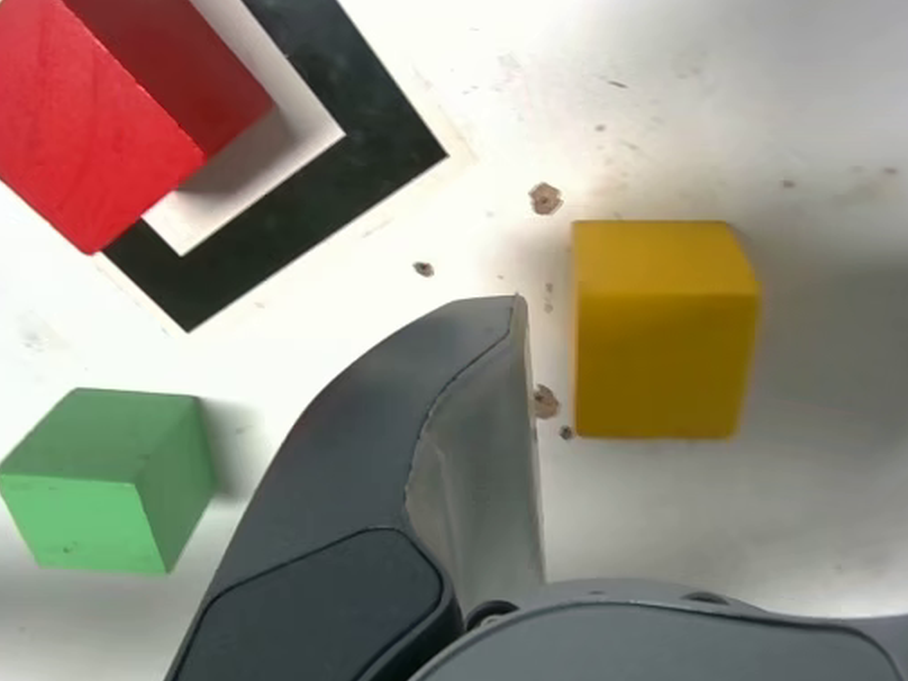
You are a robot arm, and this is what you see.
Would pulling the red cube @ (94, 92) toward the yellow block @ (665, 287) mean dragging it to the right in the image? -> yes
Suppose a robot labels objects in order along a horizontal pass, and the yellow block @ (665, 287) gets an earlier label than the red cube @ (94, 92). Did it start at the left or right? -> right
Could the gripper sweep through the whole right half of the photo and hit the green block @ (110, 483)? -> no
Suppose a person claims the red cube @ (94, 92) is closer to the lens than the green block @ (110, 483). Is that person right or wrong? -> right
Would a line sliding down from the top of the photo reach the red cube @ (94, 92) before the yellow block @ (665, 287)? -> yes
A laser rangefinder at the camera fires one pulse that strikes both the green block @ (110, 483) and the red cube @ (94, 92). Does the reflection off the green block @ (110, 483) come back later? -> yes
